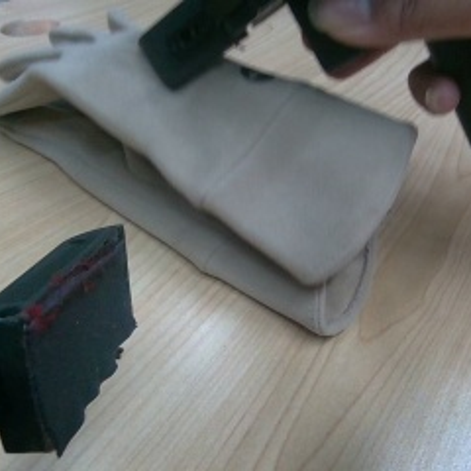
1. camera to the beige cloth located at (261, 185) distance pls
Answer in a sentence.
The estimated depth of the beige cloth located at (261, 185) from the camera is 0.170 m.
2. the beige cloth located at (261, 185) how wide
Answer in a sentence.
The width of the beige cloth located at (261, 185) is 0.082 m.
